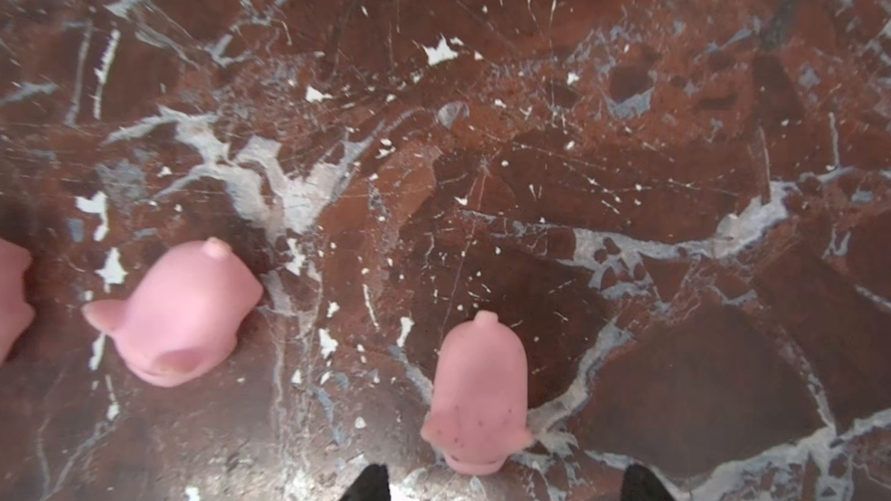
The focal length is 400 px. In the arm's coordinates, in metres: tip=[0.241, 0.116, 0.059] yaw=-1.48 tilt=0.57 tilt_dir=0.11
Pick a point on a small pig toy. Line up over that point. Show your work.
Small pig toy: pixel (172, 327)
Going straight down, the gripper lands at: (497, 441)
Offset right in the picture ≈ -0.098 m
Offset up in the picture ≈ 0.034 m
Picture right, in the arm's axes = (cos(yaw), sin(yaw)) = (cos(-1.48), sin(-1.48)) = (0.091, -0.996)
Picture up, in the arm's axes = (-sin(yaw), cos(yaw)) = (0.996, 0.091)
Move = offset right * picture right + offset up * picture up = -0.098 * (0.091, -0.996) + 0.034 * (0.996, 0.091) = (0.025, 0.101) m
Goal = tip + move = (0.241, 0.116) + (0.025, 0.101) = (0.266, 0.217) m
Length of the move = sqrt(0.025^2 + 0.101^2) = 0.104 m
Lined up to begin with (within 0.02 m)? 0.104 >= 0.02, so no
